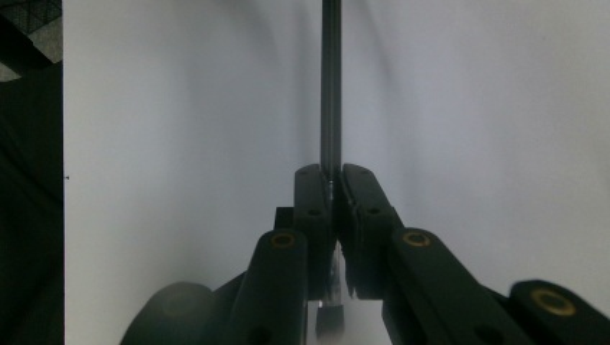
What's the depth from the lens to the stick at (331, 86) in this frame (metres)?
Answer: about 0.092 m
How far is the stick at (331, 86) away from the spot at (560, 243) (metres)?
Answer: about 0.135 m
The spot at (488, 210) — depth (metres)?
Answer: about 0.149 m
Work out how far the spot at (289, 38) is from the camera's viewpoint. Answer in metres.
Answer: about 0.178 m
